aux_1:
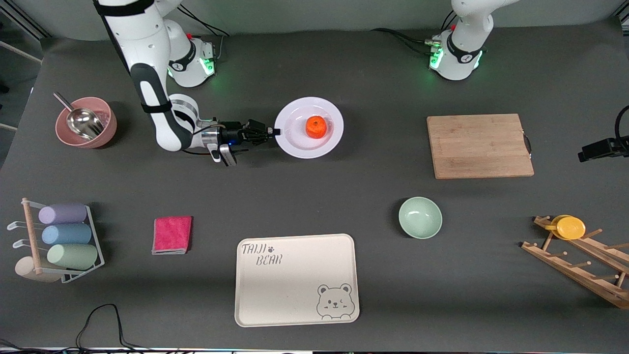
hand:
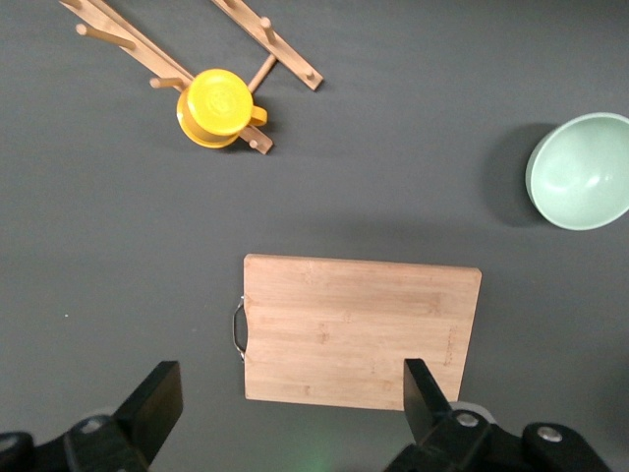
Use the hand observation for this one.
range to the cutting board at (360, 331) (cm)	55.6
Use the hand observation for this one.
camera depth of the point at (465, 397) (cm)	59.4
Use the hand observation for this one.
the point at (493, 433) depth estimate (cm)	10.2
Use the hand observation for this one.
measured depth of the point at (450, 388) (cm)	57.8
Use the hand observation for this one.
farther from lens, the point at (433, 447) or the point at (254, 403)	point at (254, 403)
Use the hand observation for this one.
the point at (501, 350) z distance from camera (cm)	56.9
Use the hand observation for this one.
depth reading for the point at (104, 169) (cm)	51.5
